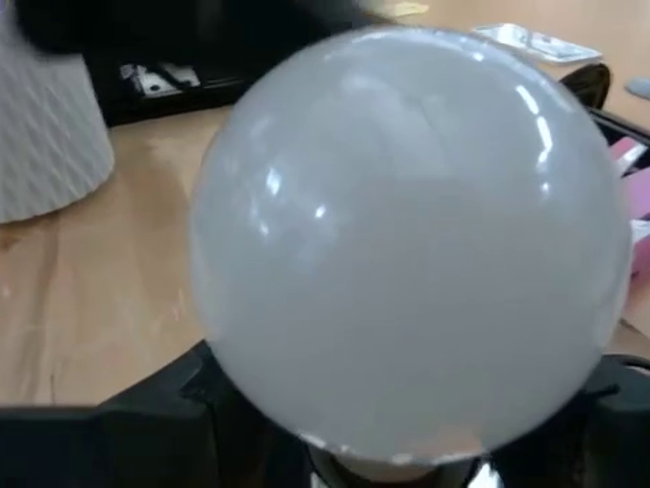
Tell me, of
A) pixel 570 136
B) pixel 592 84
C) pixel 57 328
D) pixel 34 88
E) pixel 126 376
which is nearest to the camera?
pixel 570 136

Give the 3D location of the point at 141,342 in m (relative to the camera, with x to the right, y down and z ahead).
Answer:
(-0.087, 0.047, 0.209)

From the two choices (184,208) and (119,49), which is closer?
(119,49)

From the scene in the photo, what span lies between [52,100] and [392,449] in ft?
0.94

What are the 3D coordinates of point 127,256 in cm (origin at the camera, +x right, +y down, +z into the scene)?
(-11.5, 0.8, 25.8)

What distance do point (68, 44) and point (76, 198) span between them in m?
0.22

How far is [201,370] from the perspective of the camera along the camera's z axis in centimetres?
6.8

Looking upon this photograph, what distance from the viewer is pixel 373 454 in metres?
0.06

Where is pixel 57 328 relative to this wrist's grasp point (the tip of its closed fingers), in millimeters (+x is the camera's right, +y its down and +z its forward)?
(-144, 24, 108)

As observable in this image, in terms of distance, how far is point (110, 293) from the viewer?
0.23 meters

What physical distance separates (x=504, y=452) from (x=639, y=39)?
0.73 metres

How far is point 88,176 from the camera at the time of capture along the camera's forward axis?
11.77 inches

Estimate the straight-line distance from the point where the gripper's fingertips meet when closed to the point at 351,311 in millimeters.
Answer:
57

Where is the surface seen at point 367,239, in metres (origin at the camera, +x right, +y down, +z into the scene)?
(0.005, -0.001, 0.053)

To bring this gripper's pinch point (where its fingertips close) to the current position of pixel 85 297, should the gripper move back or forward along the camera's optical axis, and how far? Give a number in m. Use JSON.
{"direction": "forward", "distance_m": 0.124}

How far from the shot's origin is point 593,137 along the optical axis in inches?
2.36

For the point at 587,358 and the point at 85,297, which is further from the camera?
the point at 85,297

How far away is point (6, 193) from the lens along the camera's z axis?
267mm

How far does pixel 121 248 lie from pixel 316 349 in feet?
0.79

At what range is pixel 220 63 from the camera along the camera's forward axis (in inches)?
3.73

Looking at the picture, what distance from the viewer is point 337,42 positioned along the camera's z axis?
0.06 m

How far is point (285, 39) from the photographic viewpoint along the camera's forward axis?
87mm

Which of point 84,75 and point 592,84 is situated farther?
point 592,84

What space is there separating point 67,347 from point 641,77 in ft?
1.94

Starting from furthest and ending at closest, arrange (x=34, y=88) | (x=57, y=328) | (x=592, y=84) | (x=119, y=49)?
1. (x=592, y=84)
2. (x=34, y=88)
3. (x=57, y=328)
4. (x=119, y=49)

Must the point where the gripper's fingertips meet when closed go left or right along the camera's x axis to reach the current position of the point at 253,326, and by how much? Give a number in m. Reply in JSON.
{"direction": "left", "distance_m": 0.022}

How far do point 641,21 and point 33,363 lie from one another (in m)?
0.89
